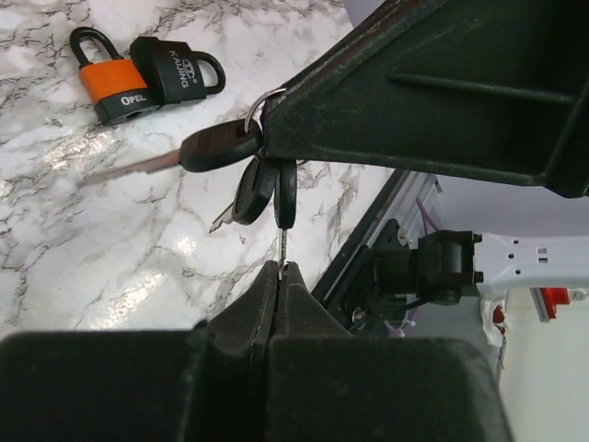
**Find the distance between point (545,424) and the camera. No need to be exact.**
192 cm or so.

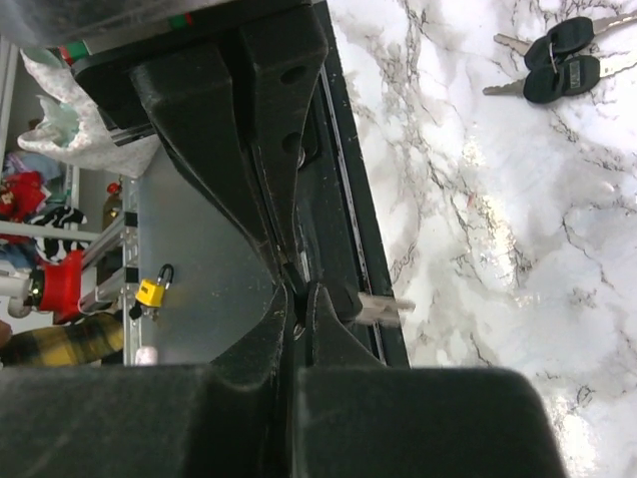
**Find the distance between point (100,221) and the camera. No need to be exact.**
213 cm or so.

